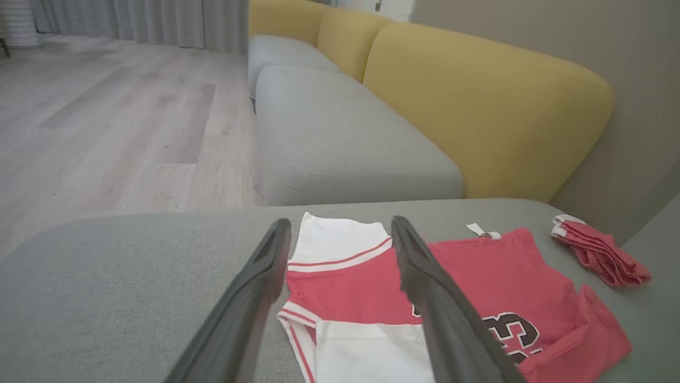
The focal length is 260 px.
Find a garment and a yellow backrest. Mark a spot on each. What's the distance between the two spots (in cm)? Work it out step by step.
Garment: at (348, 315), depth ≈ 29.4 cm
Yellow backrest: at (511, 107), depth ≈ 70.5 cm
Gap in the image plane ≈ 61.0 cm
Depth gap = 70.5 − 29.4 = 41.1 cm
Straight-line distance = √(gap in the image plane² + depth gap²) = √(61.0² + 41.1²) = 73.6 cm
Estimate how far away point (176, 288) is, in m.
0.288
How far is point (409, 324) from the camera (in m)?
0.294
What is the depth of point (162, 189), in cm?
97.2
